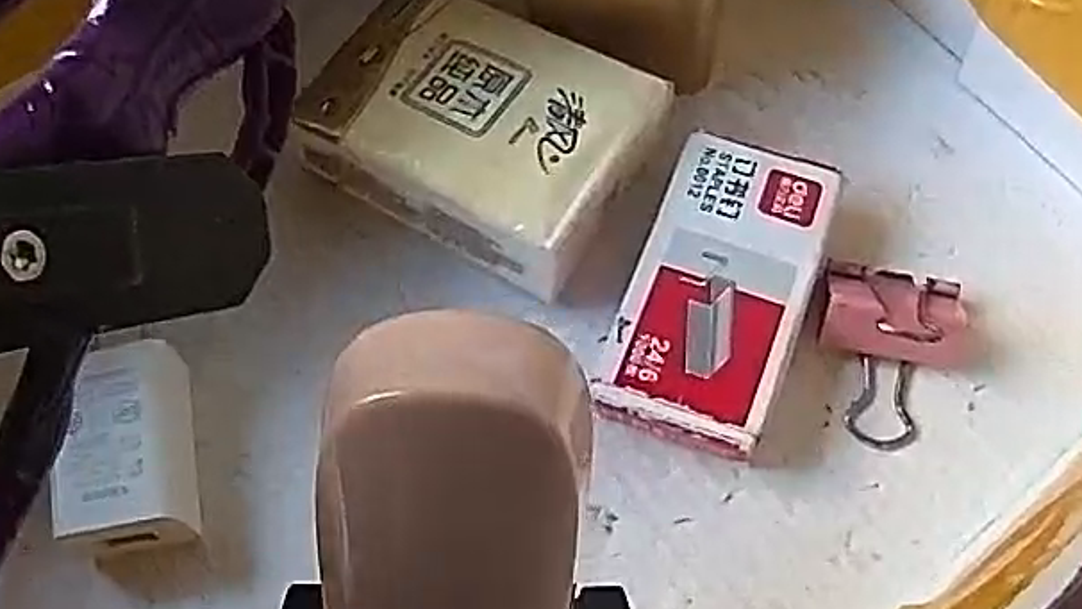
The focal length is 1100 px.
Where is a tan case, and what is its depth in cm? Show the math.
Location: (445, 554)
Opposite edges: (320, 576), (570, 607)
Apparent size = √((570 - 320)² + (607 - 576)²) = 252 px
Real size ≈ 2.3 cm
Depth = focal length · real size / apparent size = 1100 · 2.3 / 252 = 10.0 cm
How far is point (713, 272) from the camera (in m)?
0.230
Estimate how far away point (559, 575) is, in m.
0.096
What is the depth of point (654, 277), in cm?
23.2
